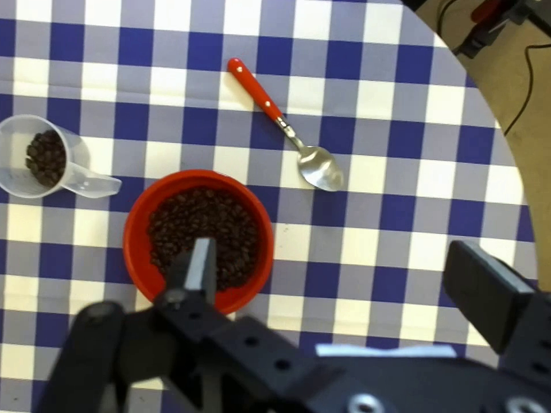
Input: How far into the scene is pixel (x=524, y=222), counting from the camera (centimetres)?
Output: Estimated at 51.9 centimetres.
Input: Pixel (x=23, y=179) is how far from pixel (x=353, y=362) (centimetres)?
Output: I'd say 45.7 centimetres.
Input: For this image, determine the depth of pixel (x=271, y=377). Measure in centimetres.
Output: Maybe 8.2 centimetres.
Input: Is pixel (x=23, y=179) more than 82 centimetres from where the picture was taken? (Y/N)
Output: N.
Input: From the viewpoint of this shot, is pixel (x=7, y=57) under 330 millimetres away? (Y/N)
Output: N.
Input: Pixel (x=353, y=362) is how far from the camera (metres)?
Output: Roughly 0.097 metres.
